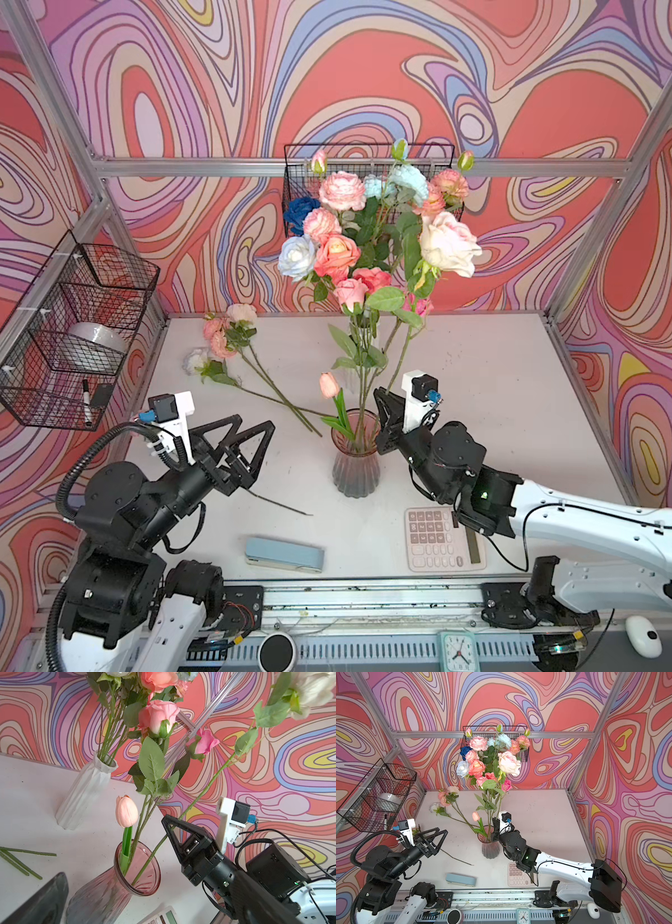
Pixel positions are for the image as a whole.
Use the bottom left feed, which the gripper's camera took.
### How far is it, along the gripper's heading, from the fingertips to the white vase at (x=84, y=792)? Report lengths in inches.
13.1 in

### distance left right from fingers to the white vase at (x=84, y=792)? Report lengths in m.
left: 0.168 m

